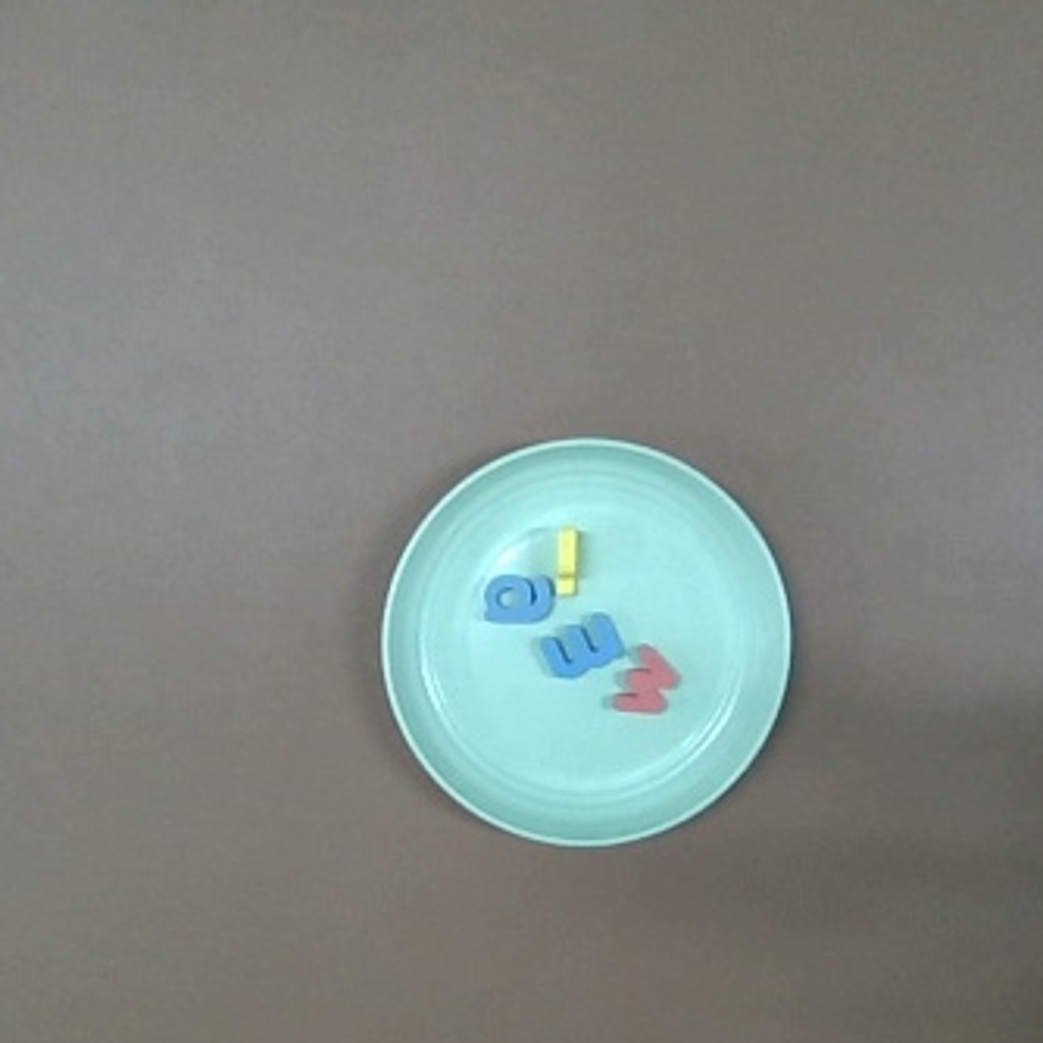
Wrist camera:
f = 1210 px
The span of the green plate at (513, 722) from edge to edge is 200 millimeters.
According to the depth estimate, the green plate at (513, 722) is 615 millimeters from the camera.
